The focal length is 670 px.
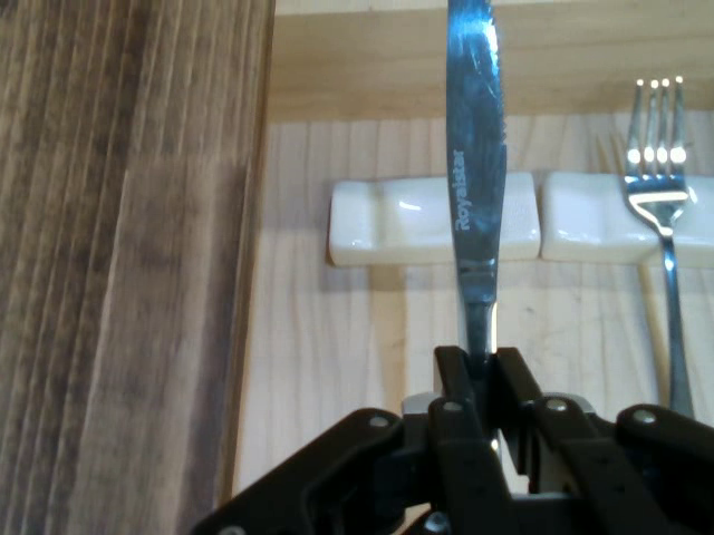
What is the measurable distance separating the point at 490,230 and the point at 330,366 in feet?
0.62

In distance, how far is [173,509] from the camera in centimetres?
21.7

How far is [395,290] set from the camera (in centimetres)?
34.8

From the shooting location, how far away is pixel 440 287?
1.137 ft

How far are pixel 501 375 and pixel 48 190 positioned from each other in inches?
7.58

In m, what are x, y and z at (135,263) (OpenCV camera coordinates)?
(-0.081, -0.001, 0.249)

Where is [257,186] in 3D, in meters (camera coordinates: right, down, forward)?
(-0.039, -0.031, 0.263)

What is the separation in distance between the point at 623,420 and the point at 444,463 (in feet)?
0.14

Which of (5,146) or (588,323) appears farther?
(588,323)

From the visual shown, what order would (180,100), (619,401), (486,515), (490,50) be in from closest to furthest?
1. (486,515)
2. (490,50)
3. (180,100)
4. (619,401)

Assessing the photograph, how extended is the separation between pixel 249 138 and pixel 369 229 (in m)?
0.10

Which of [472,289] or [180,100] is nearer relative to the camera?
[472,289]

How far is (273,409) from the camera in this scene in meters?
0.33

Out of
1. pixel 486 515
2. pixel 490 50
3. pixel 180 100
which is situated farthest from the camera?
pixel 180 100

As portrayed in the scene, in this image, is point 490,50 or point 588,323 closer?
point 490,50

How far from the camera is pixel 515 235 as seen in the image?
13.02 inches

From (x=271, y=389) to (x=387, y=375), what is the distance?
2.30 inches

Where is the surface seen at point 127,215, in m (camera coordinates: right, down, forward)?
(-0.087, -0.019, 0.256)

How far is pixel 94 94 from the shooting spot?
27.7 centimetres

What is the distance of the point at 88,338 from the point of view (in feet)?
0.79

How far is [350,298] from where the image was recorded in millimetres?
349

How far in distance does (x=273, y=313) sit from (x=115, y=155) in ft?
0.39

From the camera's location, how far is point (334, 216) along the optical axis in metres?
0.34
